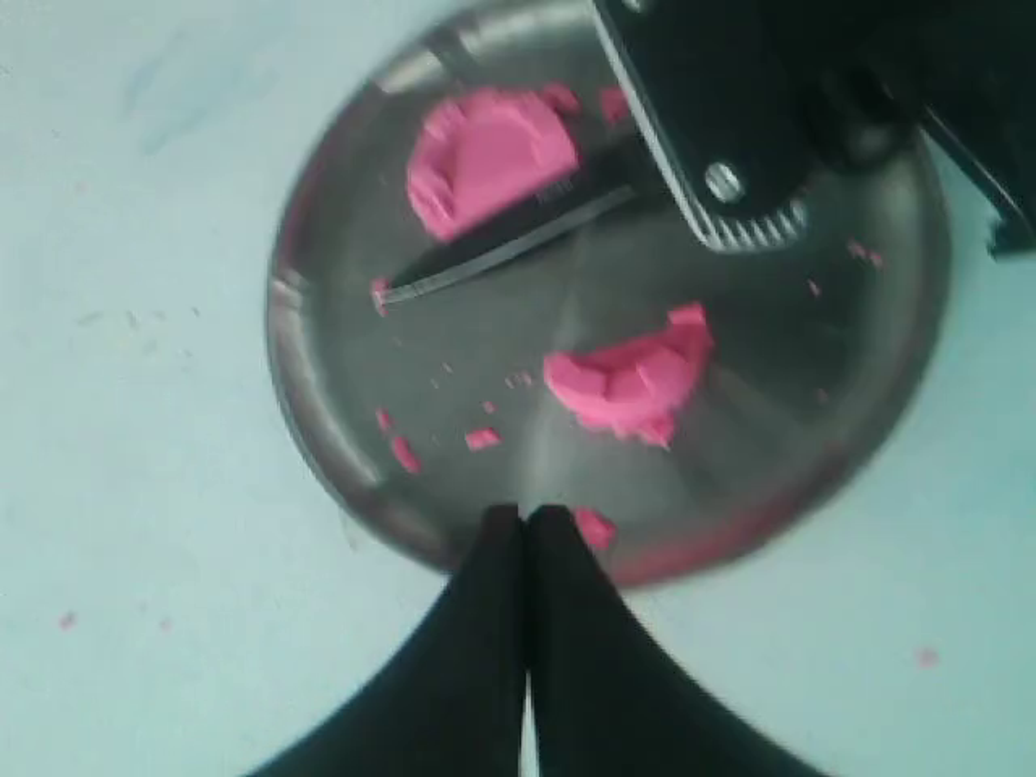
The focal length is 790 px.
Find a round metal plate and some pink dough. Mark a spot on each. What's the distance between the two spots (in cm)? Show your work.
Round metal plate: at (826, 327), depth ≈ 27.7 cm
Pink dough: at (624, 389), depth ≈ 28.2 cm
Offset across the image ≈ 7.2 cm
Depth offset = 28.2 - 27.7 = 0.5 cm
Total distance = √(offset across the image² + depth offset²) = √(7.2² + 0.5²) = 7.2 cm
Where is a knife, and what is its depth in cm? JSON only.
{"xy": [544, 222], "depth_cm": 28.8}
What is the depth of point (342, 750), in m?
0.061
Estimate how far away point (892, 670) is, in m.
0.259
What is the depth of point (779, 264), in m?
0.288
